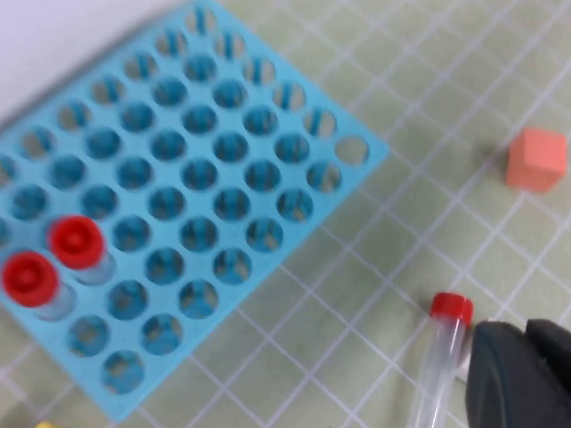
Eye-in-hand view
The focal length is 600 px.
Quick sanity check: the orange cube @ (538, 159) more than 25 cm out from the camera?
=> Yep.
Measure the straight-line distance from the orange cube @ (538, 159) to point (456, 0). Tell me briefly.
=> I'd say 21.7 cm.
Looking at this photo, what's the depth of point (150, 176)? Tell me briefly.
=> Roughly 45.8 cm.
Point (267, 247) is how far from the camera? Tell me briefly.
=> Approximately 45.1 cm.
Point (135, 96) and point (456, 0): which of them is farther from the lens? Tell me briefly.
=> Point (456, 0) is the more distant one.
